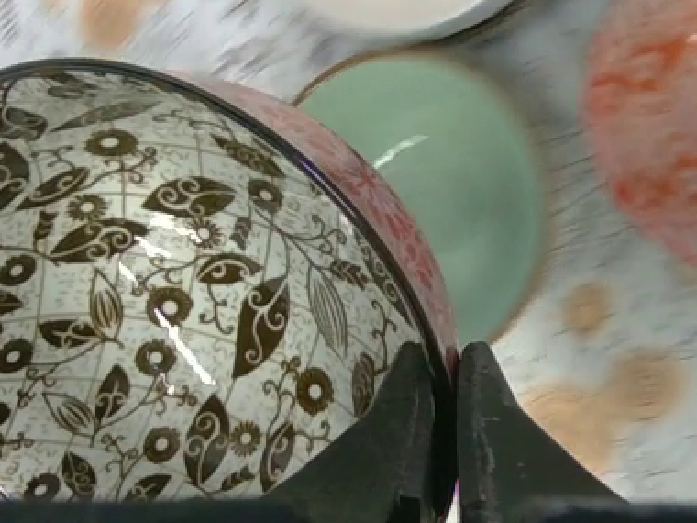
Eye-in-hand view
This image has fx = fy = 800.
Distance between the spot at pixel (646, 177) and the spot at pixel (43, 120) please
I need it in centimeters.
About 20.1 centimetres.
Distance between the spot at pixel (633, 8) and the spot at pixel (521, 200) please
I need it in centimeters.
About 7.6 centimetres.
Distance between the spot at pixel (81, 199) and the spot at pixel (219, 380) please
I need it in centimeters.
About 4.8 centimetres.
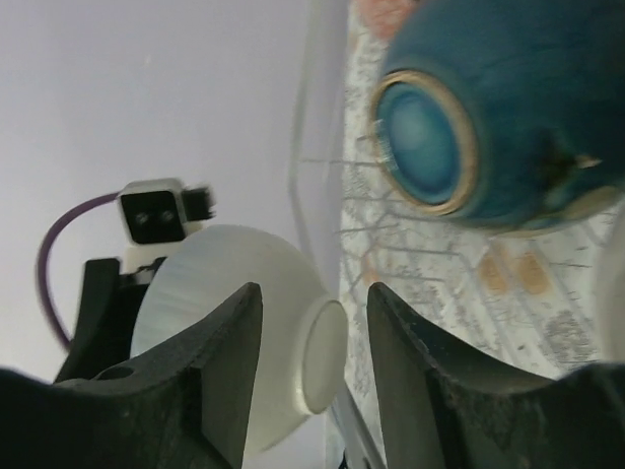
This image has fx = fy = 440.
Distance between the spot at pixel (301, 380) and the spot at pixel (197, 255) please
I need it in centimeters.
About 7.7 centimetres.
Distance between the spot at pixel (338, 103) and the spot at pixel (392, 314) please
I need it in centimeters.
About 60.6 centimetres.
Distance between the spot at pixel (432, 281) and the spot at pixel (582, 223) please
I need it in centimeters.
About 18.0 centimetres.
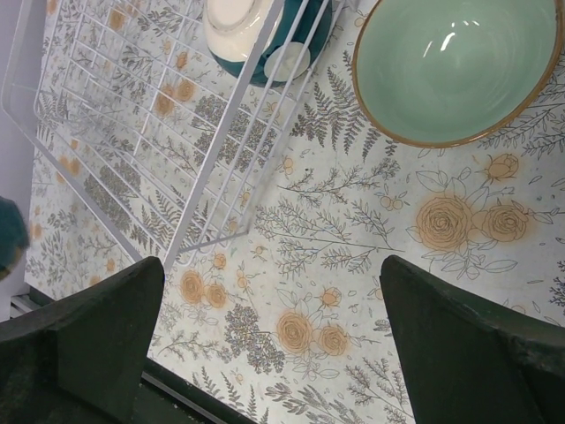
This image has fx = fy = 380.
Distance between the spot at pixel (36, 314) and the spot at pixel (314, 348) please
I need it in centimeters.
About 29.9 centimetres.
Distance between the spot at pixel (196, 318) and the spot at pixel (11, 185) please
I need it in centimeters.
About 53.7 centimetres.
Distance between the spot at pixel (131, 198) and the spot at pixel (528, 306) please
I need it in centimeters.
About 46.6 centimetres.
